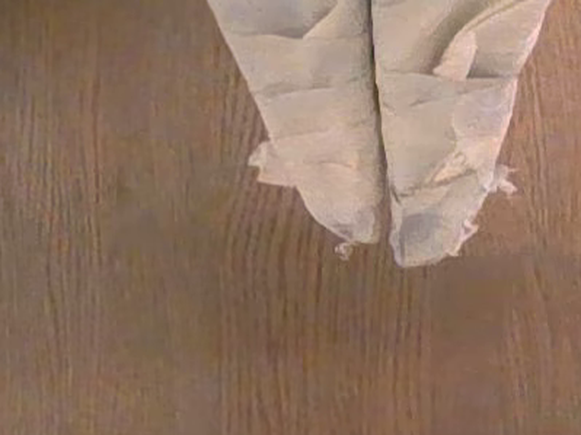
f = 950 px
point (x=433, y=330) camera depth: 57.1 cm.
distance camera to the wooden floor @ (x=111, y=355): 59.9 cm.
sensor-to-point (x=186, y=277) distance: 59.1 cm.
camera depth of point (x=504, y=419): 56.6 cm.
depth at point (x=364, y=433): 57.8 cm.
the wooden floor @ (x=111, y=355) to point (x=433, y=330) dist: 19.1 cm.
